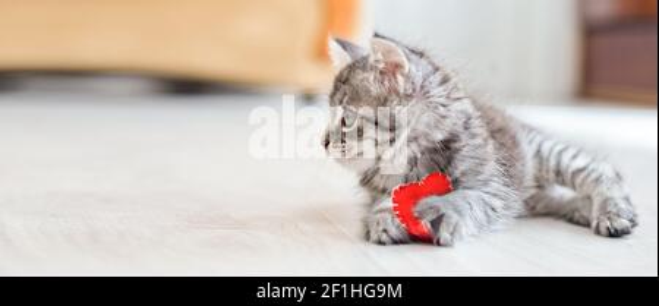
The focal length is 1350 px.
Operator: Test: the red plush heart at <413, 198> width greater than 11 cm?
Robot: No.
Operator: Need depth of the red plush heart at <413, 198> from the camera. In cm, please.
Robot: 107.3
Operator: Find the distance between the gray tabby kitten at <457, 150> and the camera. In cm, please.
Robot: 109.2
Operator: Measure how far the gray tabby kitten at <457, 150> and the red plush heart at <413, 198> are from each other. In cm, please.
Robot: 5.7
